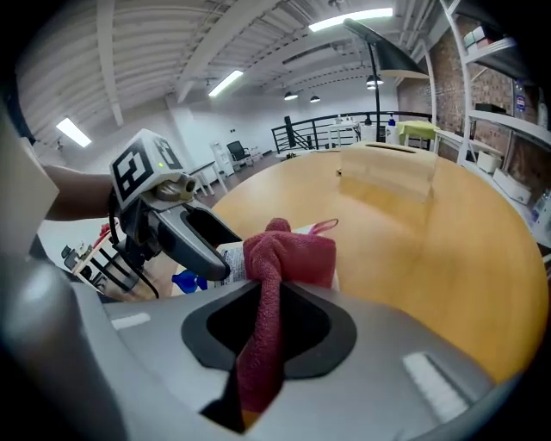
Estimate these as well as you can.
what depth is point <289, 133> at
(Unit: metres)

3.60 metres

what depth is point <346, 257> at
(Unit: metres)

0.16 metres

what depth is point <192, 135> at
(Unit: metres)

2.99 metres

what depth is point <266, 324> at
(Unit: metres)

0.08 metres

what depth is point <215, 157> at
(Unit: metres)

3.63 metres

